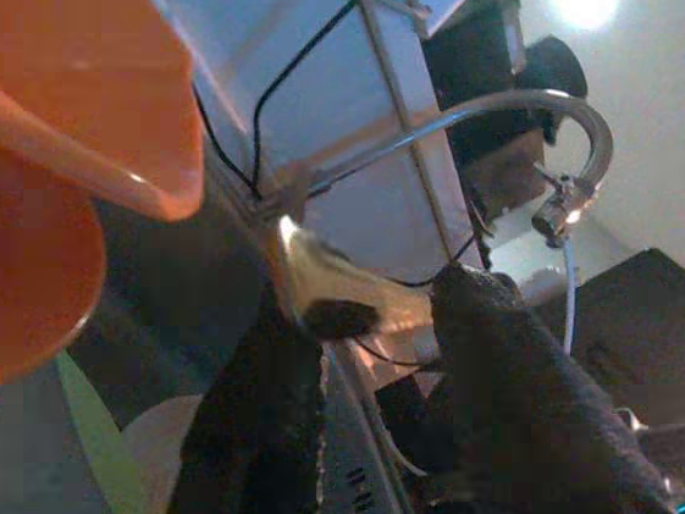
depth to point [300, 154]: 54.7 centimetres
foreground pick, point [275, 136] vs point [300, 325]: point [300, 325]
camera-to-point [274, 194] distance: 52.3 centimetres
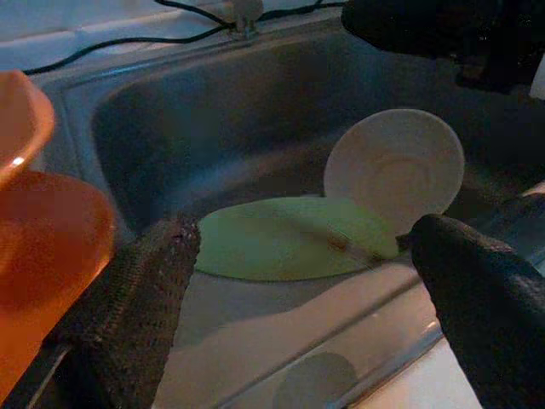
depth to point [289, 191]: 44.8 centimetres
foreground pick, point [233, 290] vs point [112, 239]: point [233, 290]
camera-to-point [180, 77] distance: 40.1 centimetres
